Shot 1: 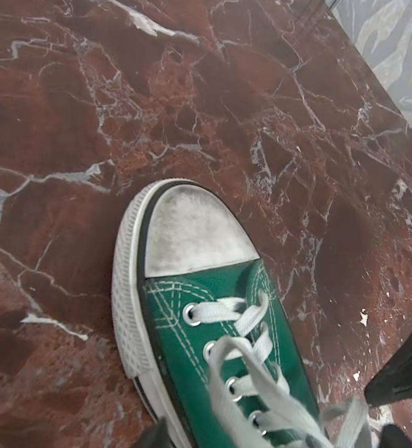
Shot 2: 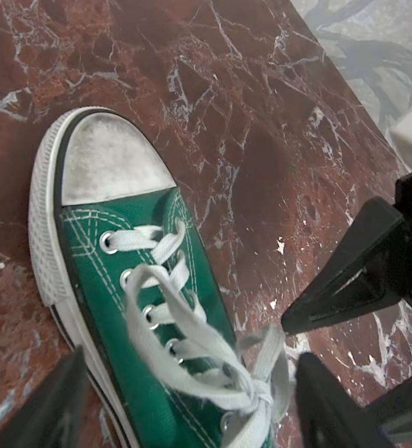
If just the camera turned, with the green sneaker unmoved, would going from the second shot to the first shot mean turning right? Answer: no
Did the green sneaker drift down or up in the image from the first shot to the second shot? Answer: up
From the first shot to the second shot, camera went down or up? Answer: down
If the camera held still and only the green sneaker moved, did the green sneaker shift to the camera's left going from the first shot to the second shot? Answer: yes
